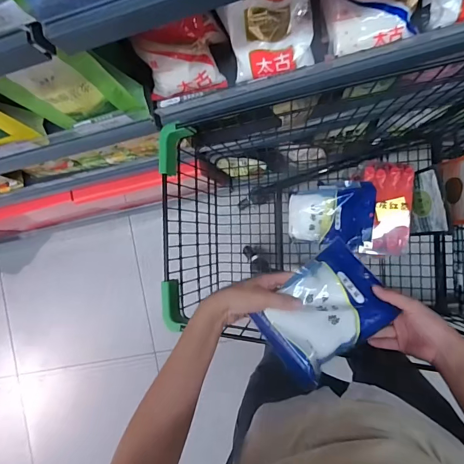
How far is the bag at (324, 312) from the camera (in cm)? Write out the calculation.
Endpoints: (278, 357), (374, 275)
Real size ≈ 17.0 cm
Size in the image = √((374 − 278)² + (357 − 275)²) = 126 px
Focal length ≈ 380 px
Distance = focal length × real size / size in the image = 380 × 17.0 / 126 = 51.3 cm
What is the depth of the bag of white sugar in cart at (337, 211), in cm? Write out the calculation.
Endpoints: (288, 215), (375, 215)
Real size ≈ 18.8 cm
Size in the image = 375 − 288 = 87 px
Distance = focal length × real size / size in the image = 380 × 18.8 / 87 = 82.1 cm
